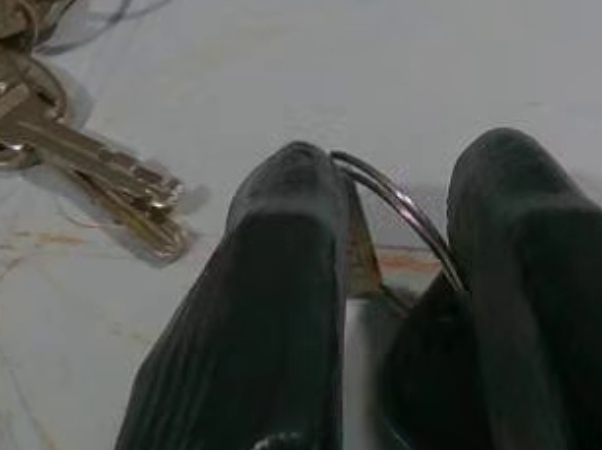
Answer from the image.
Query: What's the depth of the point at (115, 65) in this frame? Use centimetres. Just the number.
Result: 14.9
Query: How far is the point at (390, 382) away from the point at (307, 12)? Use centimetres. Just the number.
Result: 7.4
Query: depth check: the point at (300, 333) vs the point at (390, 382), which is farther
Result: point at (390, 382)
